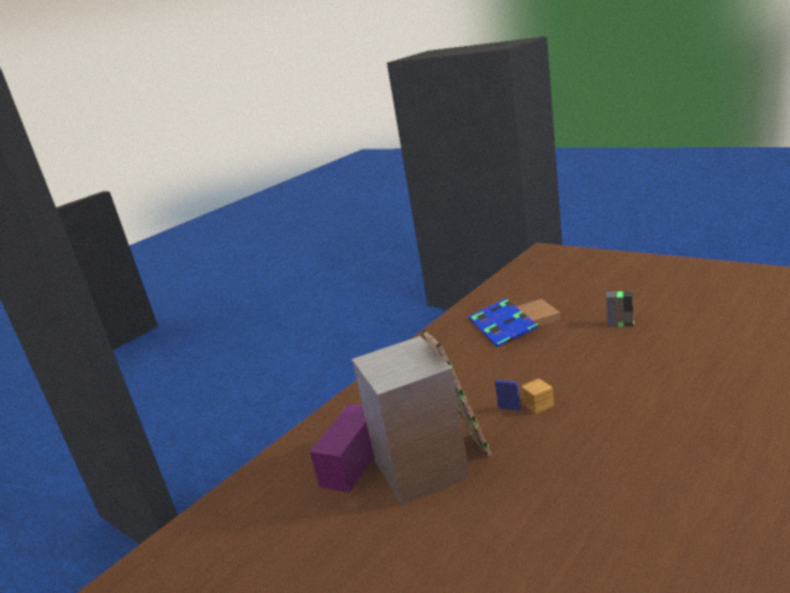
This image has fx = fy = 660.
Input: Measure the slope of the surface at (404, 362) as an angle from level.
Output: 0 degrees
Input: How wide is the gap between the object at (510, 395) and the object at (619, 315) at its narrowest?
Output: 30 cm
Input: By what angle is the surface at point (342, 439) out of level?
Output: 1 degree
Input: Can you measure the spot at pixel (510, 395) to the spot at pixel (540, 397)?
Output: 5 cm
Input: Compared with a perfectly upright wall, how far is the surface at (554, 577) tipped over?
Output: 90 degrees
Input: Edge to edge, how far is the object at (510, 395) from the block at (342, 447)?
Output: 19 cm
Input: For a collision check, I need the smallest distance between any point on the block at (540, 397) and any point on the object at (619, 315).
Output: 25 cm
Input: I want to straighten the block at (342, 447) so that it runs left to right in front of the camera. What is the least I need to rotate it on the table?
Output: 66 degrees
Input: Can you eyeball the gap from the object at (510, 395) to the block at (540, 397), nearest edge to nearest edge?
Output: 1 cm
